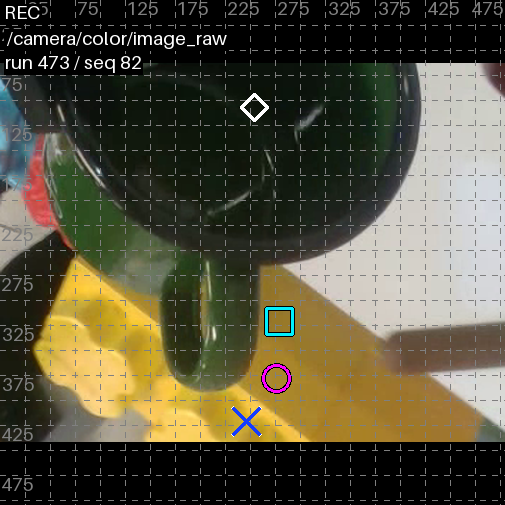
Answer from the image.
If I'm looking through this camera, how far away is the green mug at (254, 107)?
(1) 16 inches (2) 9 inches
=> 2
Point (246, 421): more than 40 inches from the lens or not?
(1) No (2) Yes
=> 1
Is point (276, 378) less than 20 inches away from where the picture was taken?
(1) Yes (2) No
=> 2
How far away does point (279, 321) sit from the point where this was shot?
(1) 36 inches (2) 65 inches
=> 1
